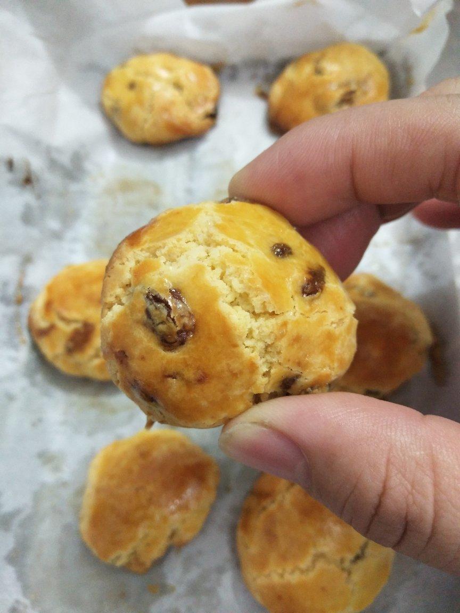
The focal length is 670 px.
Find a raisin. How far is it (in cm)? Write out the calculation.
Pixel: (169, 318)
Opposite edges: (149, 288), (182, 345)
Size in pixels = sqrt((182 - 149)^2 + (345 - 288)^2) = 66 px
Real size ≈ 1.2 cm
Depth = focal length * real size / size in pixels = 670 * 1.2 / 66 = 12.2 cm
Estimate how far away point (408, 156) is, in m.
0.16
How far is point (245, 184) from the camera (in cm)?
16.6
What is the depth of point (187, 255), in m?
0.13
